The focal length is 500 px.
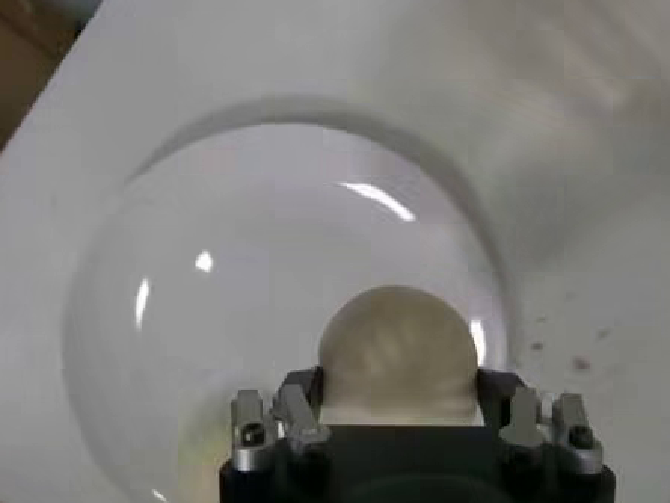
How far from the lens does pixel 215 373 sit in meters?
0.384

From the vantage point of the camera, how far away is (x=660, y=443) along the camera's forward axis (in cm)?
40.2

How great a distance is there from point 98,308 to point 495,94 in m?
0.331

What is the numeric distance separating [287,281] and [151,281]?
98 millimetres

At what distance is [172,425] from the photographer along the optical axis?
1.267 feet

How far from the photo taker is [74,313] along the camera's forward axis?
1.185 feet

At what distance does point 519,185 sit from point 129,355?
1.060 feet

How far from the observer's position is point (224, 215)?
1.198 feet

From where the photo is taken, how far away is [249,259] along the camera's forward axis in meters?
0.373

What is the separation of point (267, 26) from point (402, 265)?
7.77 inches

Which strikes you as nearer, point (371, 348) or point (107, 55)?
point (371, 348)

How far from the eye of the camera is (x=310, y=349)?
38.4cm

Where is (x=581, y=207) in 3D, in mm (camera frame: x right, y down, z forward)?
(196, -35, 378)

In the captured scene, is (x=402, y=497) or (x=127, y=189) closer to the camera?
(x=402, y=497)

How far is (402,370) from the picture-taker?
0.208 meters

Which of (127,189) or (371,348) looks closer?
(371,348)

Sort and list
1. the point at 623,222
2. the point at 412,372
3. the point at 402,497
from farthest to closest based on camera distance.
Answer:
the point at 623,222 → the point at 412,372 → the point at 402,497

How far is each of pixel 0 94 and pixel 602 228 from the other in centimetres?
110.7

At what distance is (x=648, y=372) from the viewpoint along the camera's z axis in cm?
39.4

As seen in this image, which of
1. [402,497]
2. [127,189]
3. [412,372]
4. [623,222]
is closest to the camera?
[402,497]

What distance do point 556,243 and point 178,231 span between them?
28.8 centimetres

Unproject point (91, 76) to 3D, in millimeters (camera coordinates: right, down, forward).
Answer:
(-170, -123, 363)

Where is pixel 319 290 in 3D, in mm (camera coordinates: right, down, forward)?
(-11, 30, 378)
